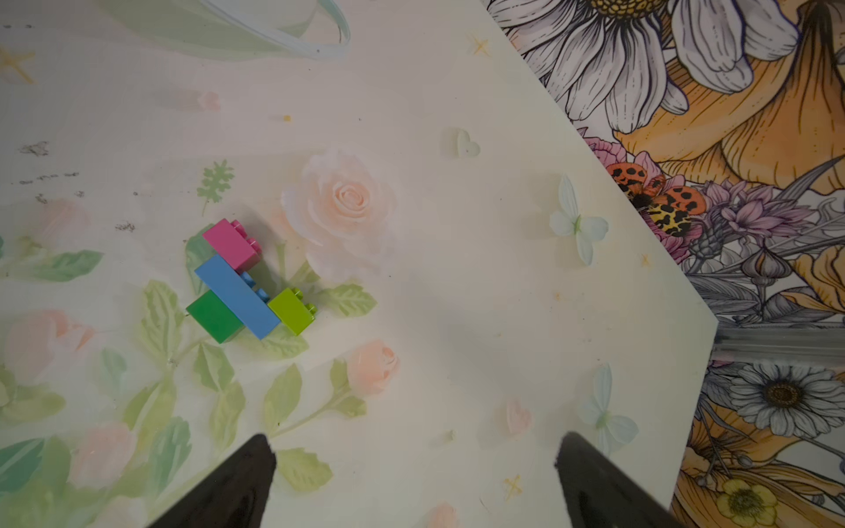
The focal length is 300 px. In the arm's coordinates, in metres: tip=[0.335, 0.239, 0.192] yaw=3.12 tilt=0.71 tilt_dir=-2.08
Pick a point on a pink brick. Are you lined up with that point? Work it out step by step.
Pink brick: at (239, 250)
Going straight down, the gripper lands at: (338, 365)
Gap right in the image ≈ -0.081 m
Gap up in the image ≈ 0.086 m
Image right, in the arm's axes = (cos(yaw), sin(yaw)) = (cos(3.12), sin(3.12)) = (-1.000, 0.022)
Image up, in the arm's axes = (-sin(yaw), cos(yaw)) = (-0.022, -1.000)
Move = gap right × image right + gap up × image up = -0.081 × (-1.000, 0.022) + 0.086 × (-0.022, -1.000) = (0.079, -0.088) m
Goal = tip + move = (0.335, 0.239) + (0.079, -0.088) = (0.414, 0.151) m
Length of the move = √(0.079² + (-0.088)²) = 0.118 m
Lined up (within 0.02 m)? 0.118 ≥ 0.02, so no
